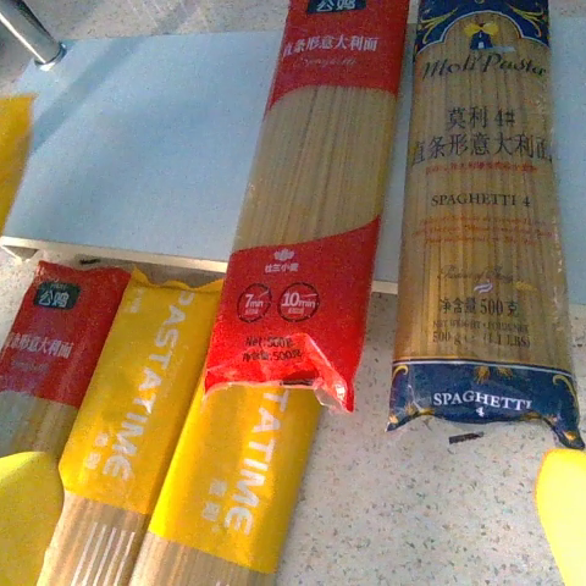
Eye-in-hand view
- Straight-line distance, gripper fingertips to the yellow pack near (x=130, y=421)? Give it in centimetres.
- approximately 23.3cm
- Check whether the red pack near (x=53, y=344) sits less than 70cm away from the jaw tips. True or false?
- true
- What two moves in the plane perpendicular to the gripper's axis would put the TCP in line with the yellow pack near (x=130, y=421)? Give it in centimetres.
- left: 10.2cm, down: 12.9cm
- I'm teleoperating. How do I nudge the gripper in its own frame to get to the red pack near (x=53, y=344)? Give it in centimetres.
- left: 17.1cm, down: 10.8cm, forward: 22.0cm
